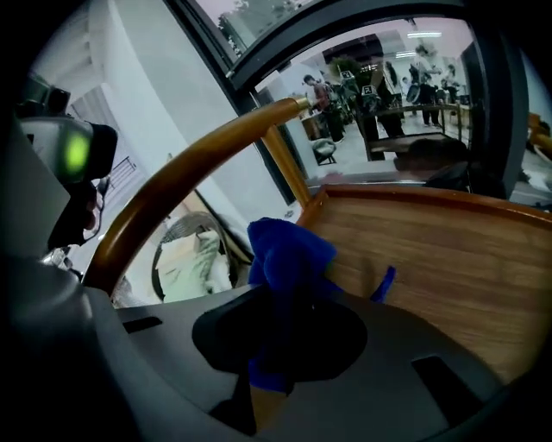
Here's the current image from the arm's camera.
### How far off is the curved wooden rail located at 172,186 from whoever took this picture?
6.9 centimetres

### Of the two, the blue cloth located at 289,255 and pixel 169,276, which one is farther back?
pixel 169,276

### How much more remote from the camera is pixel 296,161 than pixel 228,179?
23.7 centimetres

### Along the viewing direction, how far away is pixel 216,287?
40.6 centimetres

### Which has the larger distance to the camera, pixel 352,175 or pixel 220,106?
pixel 352,175

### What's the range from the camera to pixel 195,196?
70.1 centimetres

